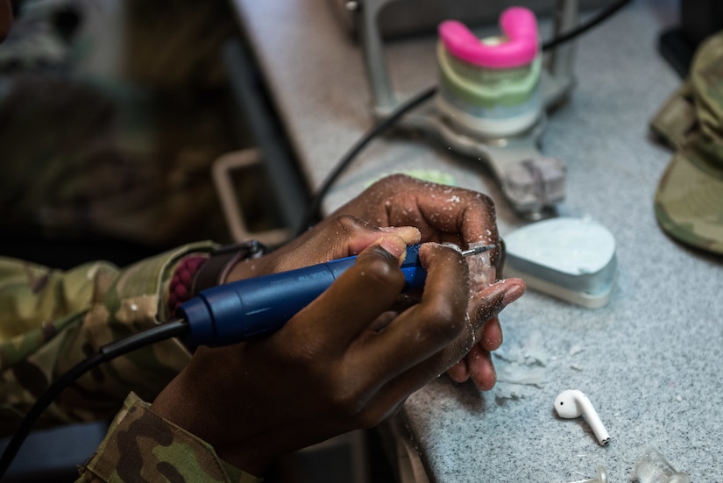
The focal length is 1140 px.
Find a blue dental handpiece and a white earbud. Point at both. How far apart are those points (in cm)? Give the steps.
Blue dental handpiece: pixel (272, 300), depth ≈ 57.0 cm
White earbud: pixel (579, 408), depth ≈ 63.5 cm
Gap in the image plane ≈ 17.8 cm
Depth gap = 63.5 - 57.0 = 6.5 cm
Distance = √(gap in the image plane² + depth gap²) = √(17.8² + 6.5²) = 18.9 cm
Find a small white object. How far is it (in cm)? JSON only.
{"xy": [564, 259], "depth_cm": 70.1}
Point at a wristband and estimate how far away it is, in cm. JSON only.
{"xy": [224, 264], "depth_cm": 73.1}
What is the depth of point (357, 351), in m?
0.568
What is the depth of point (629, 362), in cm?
66.5
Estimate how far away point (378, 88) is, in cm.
86.2
